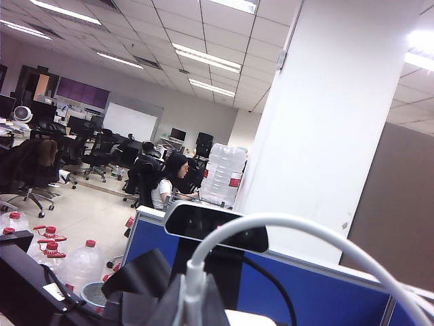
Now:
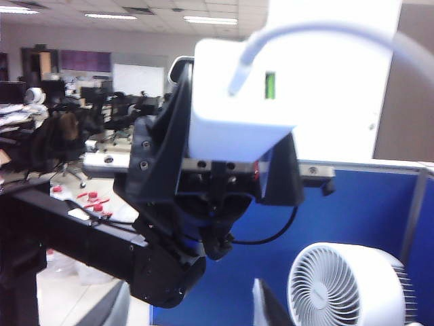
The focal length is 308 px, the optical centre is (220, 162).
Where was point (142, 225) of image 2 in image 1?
moved
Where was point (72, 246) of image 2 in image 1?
moved
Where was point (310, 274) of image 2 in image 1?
out of view
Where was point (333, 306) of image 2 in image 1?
out of view
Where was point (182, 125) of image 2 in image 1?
moved
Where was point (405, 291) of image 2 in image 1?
out of view
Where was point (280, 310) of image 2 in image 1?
on the gripper
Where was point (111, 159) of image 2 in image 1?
moved
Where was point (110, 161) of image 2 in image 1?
moved
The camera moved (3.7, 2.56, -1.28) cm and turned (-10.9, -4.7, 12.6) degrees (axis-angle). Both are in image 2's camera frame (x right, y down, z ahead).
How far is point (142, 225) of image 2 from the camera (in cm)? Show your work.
In image 1: it moved, so can't triangulate
Depth by eye ≈ 28.1 cm
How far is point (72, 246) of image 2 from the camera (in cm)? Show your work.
In image 1: it moved, so can't triangulate
Depth by eye ≈ 33.6 cm
